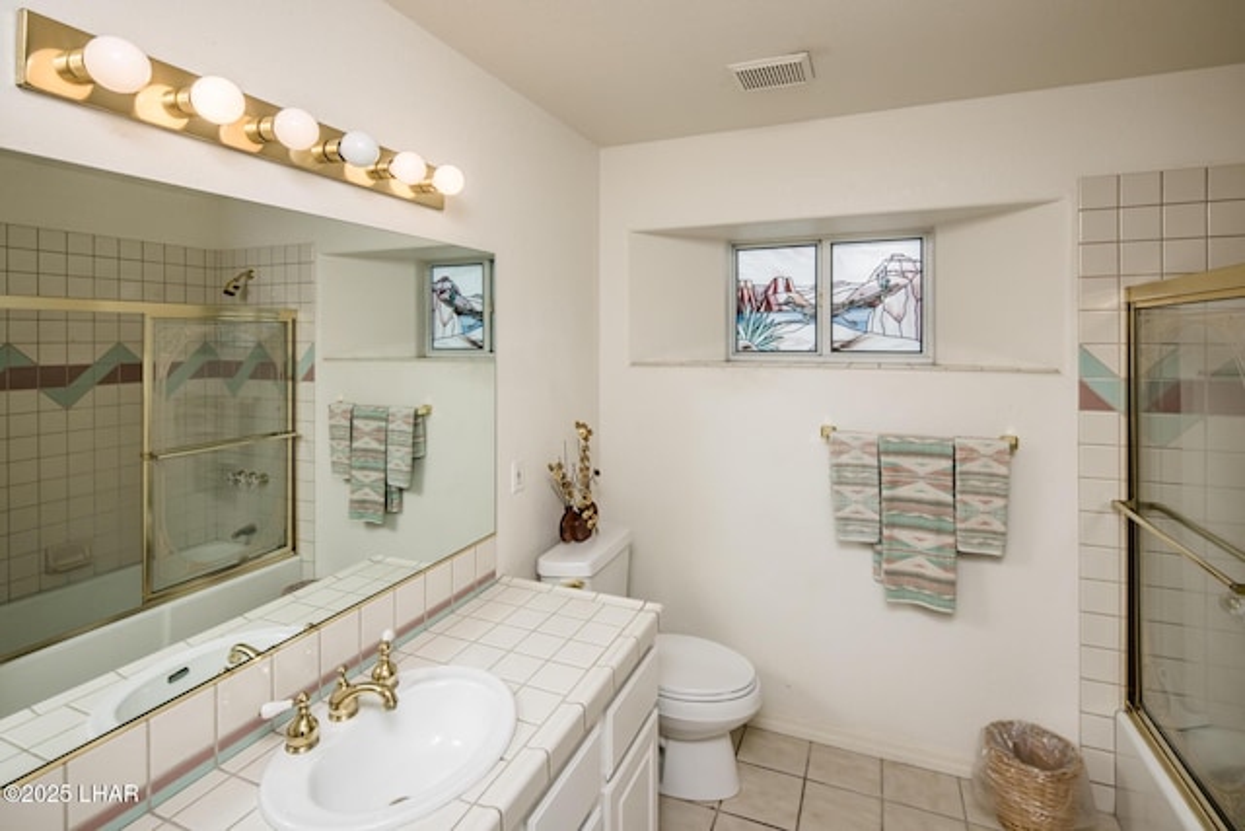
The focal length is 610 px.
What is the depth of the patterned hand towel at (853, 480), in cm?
215.2
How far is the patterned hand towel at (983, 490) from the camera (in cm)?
199.3
